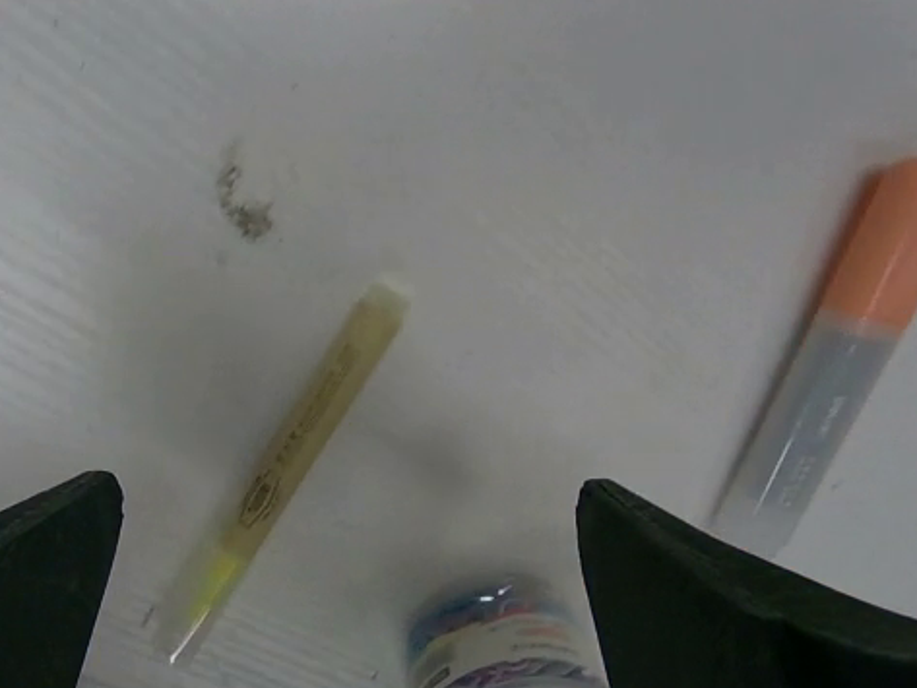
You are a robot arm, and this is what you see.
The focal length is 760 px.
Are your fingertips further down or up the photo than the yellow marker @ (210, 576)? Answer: Up
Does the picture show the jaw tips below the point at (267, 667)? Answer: No
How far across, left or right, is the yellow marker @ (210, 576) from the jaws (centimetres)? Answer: Left: 4 centimetres
